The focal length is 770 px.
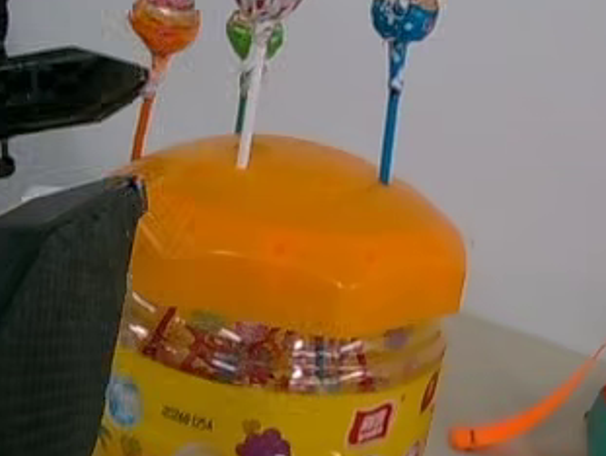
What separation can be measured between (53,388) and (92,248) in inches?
0.64

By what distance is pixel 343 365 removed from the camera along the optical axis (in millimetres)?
250

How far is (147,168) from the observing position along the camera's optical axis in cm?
28.7

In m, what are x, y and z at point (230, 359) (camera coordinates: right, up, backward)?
(-0.022, -0.040, -0.248)

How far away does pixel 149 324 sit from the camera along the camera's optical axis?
255 mm

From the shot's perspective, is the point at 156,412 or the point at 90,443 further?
the point at 156,412

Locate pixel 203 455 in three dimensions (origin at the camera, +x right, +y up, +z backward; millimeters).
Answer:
(-31, -72, -256)

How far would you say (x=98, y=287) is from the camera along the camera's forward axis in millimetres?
87

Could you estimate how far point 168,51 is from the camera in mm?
302

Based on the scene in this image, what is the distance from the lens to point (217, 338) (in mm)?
247

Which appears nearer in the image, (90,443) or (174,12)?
(90,443)

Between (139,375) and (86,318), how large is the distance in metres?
0.18

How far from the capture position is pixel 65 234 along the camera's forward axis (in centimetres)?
7.8

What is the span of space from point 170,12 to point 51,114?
61 millimetres

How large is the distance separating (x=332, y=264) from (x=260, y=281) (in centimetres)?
2.3

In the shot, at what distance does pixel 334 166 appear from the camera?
27.9 centimetres

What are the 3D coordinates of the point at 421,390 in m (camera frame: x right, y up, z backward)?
(0.042, -0.057, -0.274)

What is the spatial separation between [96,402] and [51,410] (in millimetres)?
12

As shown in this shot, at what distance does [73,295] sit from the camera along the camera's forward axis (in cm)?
8.0

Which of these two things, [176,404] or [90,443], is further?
[176,404]

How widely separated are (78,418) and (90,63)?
0.24 meters
